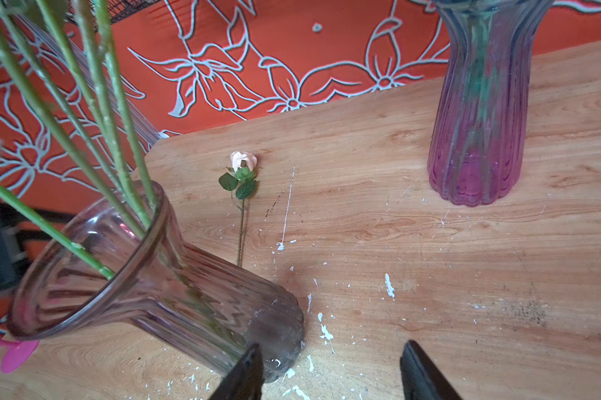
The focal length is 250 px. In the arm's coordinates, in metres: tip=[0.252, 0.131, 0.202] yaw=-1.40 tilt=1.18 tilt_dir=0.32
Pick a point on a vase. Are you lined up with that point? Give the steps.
Vase: at (480, 120)
Going straight down, the gripper lands at: (399, 397)
Error right in the image ≈ 0.129 m
Error up in the image ≈ 0.197 m
Image right, in the arm's axes = (cos(yaw), sin(yaw)) = (cos(-1.40), sin(-1.40)) = (0.170, -0.985)
Image up, in the arm's axes = (-sin(yaw), cos(yaw)) = (0.985, 0.170)
Move = error right × image right + error up × image up = 0.129 × (0.170, -0.985) + 0.197 × (0.985, 0.170) = (0.216, -0.094) m
Target = tip + move = (0.252, 0.131) + (0.216, -0.094) = (0.468, 0.037) m
Distance to move = √(0.216² + (-0.094)²) = 0.236 m
Lined up (within 0.02 m)? 0.236 ≥ 0.02, so no
